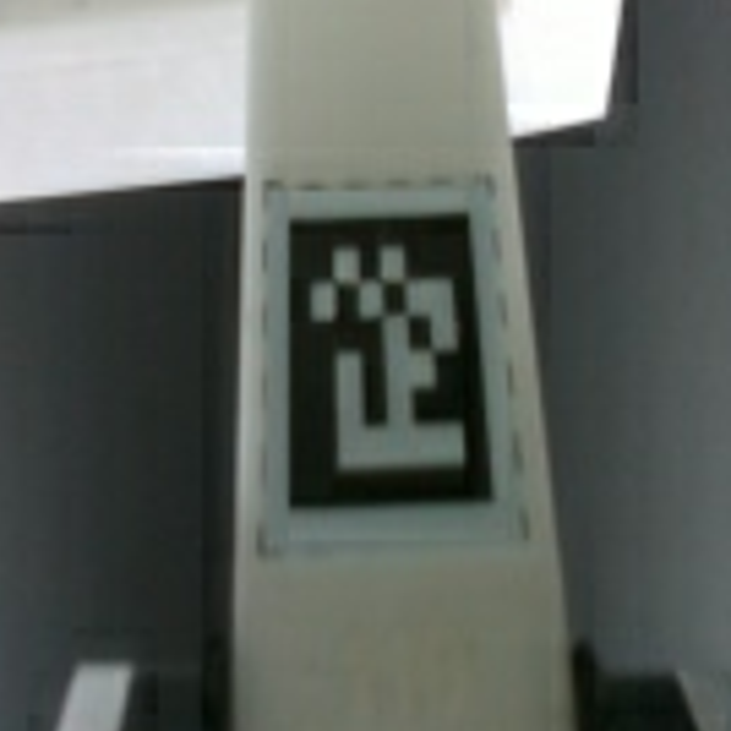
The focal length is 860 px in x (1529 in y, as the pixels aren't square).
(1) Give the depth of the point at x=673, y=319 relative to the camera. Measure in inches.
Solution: 10.1 in
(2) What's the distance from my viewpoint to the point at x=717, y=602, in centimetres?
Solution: 34.2 cm
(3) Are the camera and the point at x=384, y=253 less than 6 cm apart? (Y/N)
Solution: N
